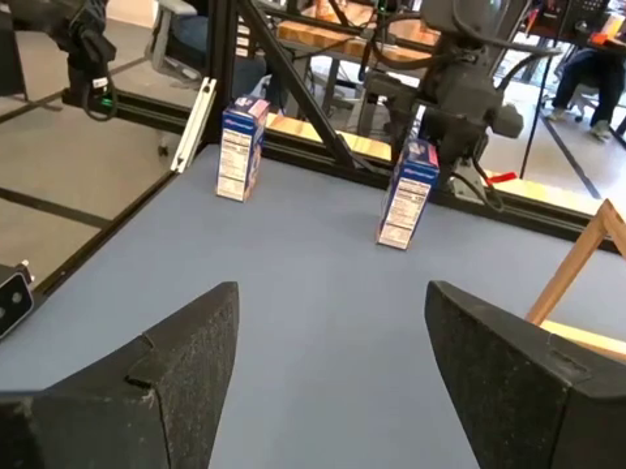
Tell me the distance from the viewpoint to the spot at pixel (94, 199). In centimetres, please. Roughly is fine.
Relative to the camera, the spot at pixel (94, 199) sits at a depth of 168 centimetres.
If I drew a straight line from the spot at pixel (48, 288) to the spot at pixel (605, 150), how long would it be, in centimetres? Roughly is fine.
The Euclidean distance from the spot at pixel (48, 288) to the spot at pixel (605, 150) measures 391 centimetres.
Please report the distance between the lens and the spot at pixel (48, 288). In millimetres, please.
The depth of the spot at pixel (48, 288) is 387 millimetres.
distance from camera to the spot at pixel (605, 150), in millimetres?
From the lens, the spot at pixel (605, 150) is about 3296 millimetres away.
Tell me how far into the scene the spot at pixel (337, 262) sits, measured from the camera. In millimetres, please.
The depth of the spot at pixel (337, 262) is 502 millimetres.
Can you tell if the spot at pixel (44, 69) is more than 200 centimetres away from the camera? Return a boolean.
True
